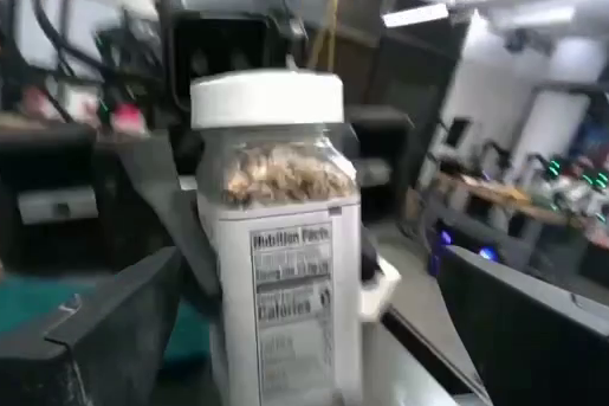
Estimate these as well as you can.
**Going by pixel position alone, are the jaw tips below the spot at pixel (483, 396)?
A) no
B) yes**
A

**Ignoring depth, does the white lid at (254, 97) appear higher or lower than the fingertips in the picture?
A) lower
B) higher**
B

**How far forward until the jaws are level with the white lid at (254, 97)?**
0.5 cm

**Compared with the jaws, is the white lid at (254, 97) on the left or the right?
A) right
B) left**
B

